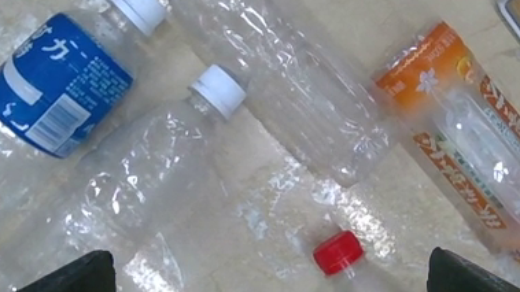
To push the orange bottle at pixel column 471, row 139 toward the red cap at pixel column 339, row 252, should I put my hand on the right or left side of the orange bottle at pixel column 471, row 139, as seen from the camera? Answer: Right
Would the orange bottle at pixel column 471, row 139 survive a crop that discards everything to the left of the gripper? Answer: Yes
